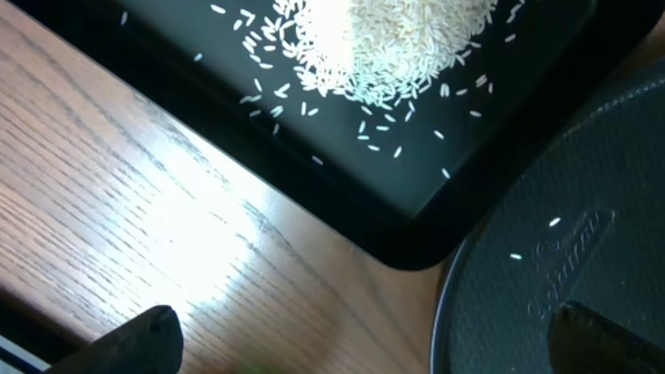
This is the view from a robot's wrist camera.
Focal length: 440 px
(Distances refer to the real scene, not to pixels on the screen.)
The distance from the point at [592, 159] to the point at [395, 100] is 11.8 cm.
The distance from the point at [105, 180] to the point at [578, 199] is 26.4 cm.
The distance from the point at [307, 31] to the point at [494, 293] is 18.6 cm.
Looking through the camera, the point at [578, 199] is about 24.6 cm away.
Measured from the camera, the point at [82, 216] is 25.1 cm away.
